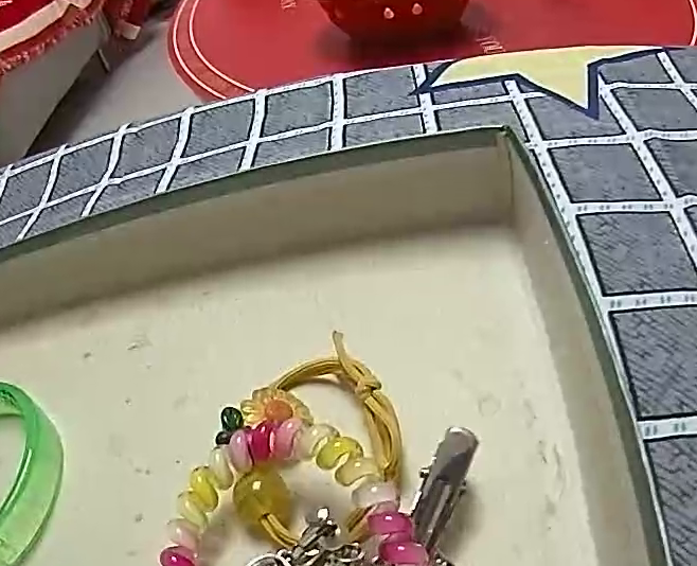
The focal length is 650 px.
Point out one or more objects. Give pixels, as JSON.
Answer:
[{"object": "beaded bracelet", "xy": [293, 526]}]

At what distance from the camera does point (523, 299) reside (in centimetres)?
18.7

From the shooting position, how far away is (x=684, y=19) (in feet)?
1.92

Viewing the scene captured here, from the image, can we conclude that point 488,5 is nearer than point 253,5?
Yes

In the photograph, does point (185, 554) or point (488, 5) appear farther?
point (488, 5)

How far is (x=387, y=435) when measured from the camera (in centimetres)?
15.3

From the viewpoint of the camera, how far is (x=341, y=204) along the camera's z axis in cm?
20.7

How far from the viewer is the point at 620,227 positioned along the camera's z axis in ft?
0.67

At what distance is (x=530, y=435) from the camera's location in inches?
6.07

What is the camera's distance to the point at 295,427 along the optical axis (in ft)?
0.48

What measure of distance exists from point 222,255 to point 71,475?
87 mm

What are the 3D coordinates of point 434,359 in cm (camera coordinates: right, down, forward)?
(2.4, 2.0, 17.7)

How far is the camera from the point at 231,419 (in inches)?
6.21

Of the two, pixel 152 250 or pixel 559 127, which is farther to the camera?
pixel 559 127

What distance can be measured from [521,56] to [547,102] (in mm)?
50

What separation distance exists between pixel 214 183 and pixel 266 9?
0.68 metres

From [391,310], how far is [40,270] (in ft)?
0.42

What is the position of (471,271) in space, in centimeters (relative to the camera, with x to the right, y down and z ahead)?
(3.7, -0.4, 19.8)
